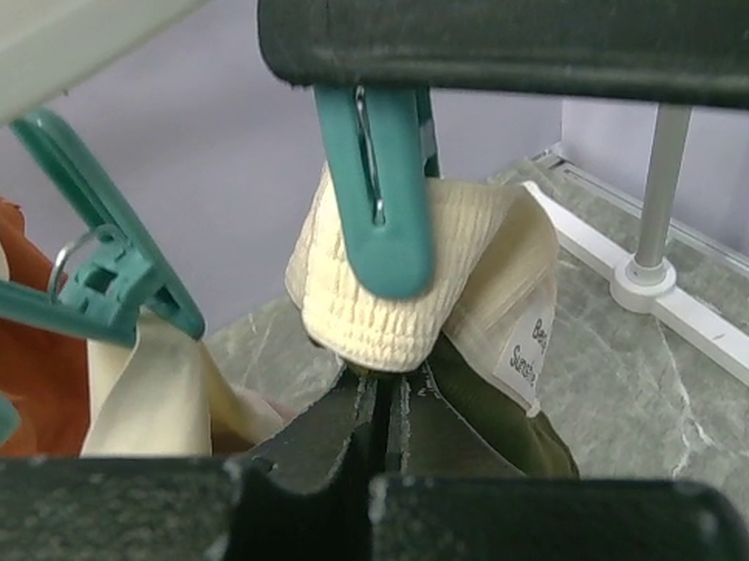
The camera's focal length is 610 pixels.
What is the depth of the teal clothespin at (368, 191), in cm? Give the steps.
Actual size ≈ 1.4 cm
Edges: (336, 196), (425, 183)
Size in pixels = √((425 - 336)² + (196 - 183)²) = 90 px
Depth = focal length · actual size / size in pixels = 610 · 1.4 / 90 = 9.5 cm
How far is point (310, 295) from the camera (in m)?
0.114
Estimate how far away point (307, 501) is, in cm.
4.3
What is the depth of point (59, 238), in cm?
46.9
